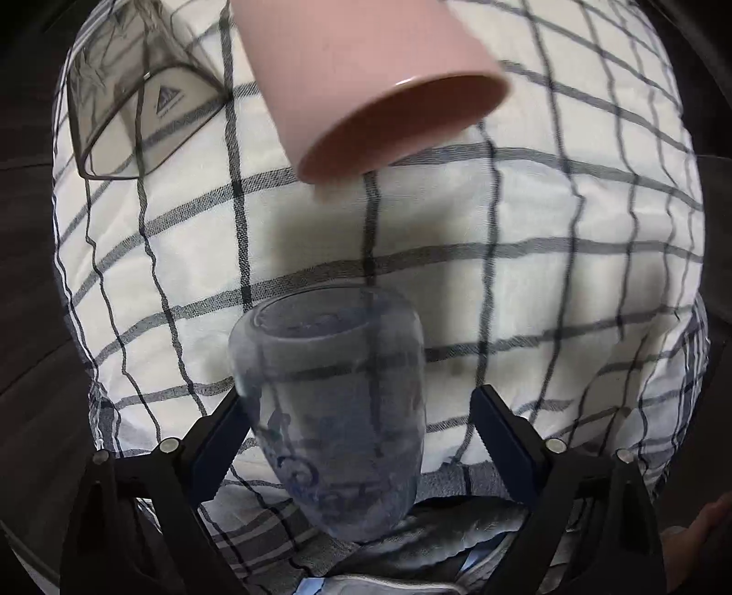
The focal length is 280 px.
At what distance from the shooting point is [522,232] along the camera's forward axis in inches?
4.66

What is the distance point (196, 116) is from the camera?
97mm

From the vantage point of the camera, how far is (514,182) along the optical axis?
0.11 meters

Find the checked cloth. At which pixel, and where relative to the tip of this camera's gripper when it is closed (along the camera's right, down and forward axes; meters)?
[525,284], offset (0.084, -0.048, -0.003)

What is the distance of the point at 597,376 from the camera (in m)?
0.15

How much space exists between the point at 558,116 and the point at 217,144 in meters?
0.18

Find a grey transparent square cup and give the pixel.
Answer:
(133,92)

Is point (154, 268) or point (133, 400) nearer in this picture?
point (154, 268)

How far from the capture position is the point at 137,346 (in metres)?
0.14

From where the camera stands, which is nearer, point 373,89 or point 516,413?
point 373,89

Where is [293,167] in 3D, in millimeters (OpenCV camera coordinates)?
(-19, -39, 69)

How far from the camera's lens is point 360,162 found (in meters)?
0.10

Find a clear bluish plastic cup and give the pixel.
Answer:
(333, 412)

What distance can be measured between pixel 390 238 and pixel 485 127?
0.07 meters

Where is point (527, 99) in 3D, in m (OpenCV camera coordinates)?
(0.084, -0.108, 0.094)

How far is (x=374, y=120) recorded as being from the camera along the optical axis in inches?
3.57

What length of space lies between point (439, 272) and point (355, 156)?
6.4cm

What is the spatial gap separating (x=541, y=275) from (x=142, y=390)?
0.27 m

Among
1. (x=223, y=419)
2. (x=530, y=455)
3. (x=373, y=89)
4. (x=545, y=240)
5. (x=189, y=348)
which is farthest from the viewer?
(x=189, y=348)

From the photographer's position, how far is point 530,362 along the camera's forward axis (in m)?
0.14

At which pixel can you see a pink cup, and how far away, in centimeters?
(361, 73), 4.2 centimeters
